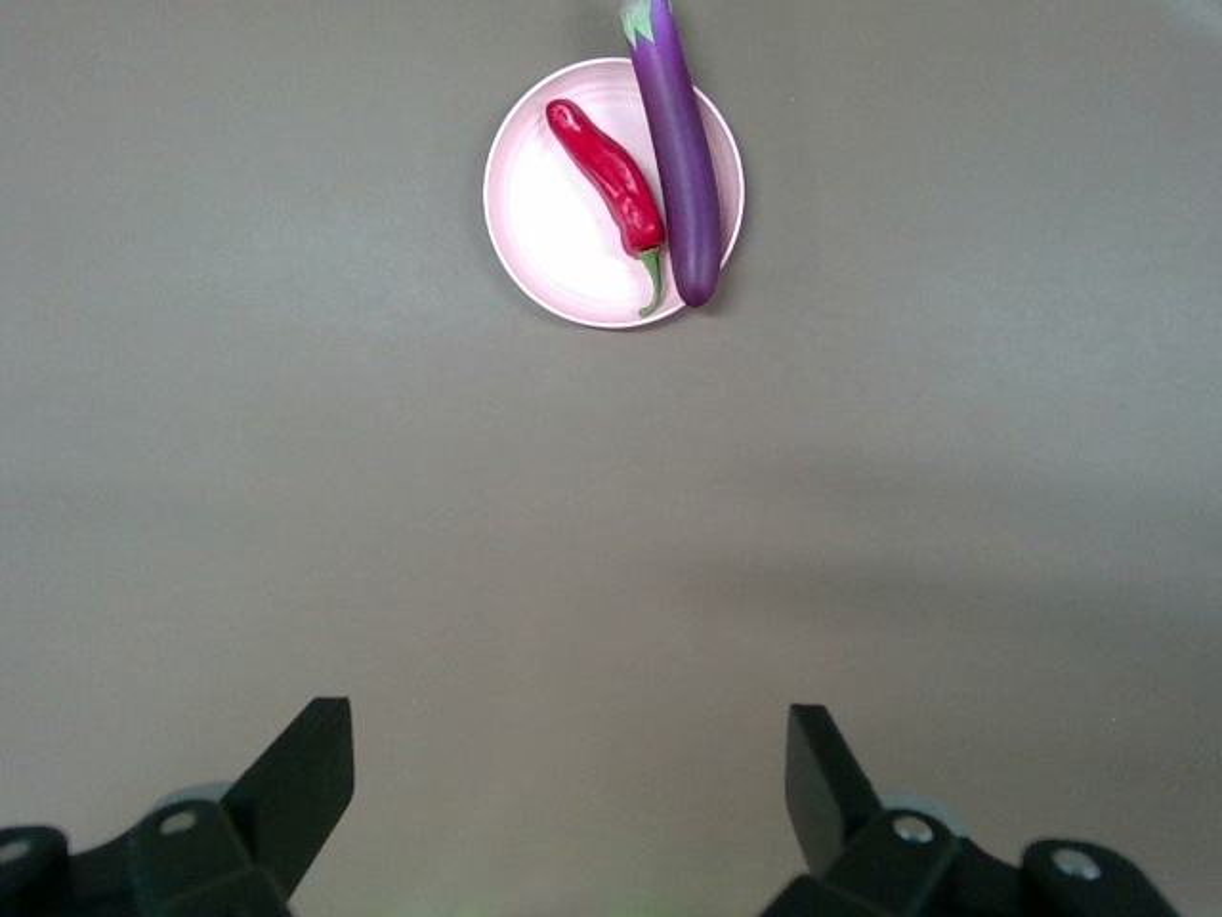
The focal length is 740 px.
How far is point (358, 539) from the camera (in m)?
0.626
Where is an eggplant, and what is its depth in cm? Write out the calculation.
Pixel: (659, 65)
Opposite edges: (654, 154), (707, 143)
Apparent span = √((707 - 654)² + (154 - 143)²) = 54 px
True span ≈ 3.8 cm
Distance from the camera = focal length · true span / apparent span = 740 · 3.8 / 54 = 52.1 cm
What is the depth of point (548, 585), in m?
0.625
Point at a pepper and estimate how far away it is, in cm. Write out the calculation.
Pixel: (600, 157)
Opposite edges: (573, 103), (662, 285)
Apparent span = √((662 - 573)² + (285 - 103)²) = 203 px
True span ≈ 14.9 cm
Distance from the camera = focal length · true span / apparent span = 740 · 14.9 / 203 = 54.3 cm
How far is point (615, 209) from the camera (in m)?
0.552
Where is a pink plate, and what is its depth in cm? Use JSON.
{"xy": [554, 230], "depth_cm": 58.2}
